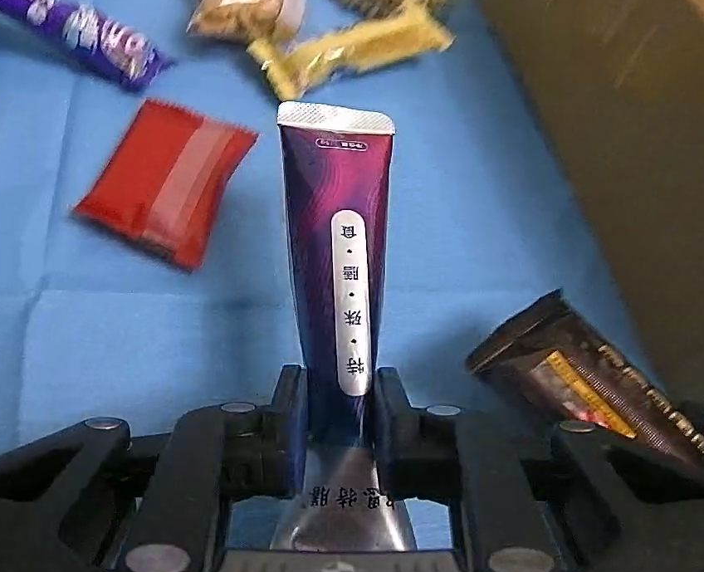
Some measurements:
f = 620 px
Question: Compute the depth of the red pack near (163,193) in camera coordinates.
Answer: 23.2 centimeters

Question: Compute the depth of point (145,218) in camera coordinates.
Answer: 22.4 centimeters

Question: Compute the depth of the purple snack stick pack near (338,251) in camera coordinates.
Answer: 13.0 centimeters

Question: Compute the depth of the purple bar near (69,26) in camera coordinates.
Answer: 25.4 centimeters

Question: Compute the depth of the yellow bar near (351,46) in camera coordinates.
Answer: 30.7 centimeters

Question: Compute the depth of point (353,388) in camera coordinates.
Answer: 13.7 centimeters

